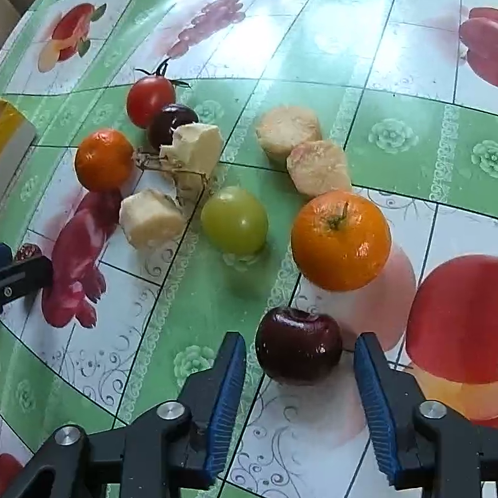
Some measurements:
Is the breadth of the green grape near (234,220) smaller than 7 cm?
Yes
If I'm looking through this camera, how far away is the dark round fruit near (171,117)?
Approx. 16.4 cm
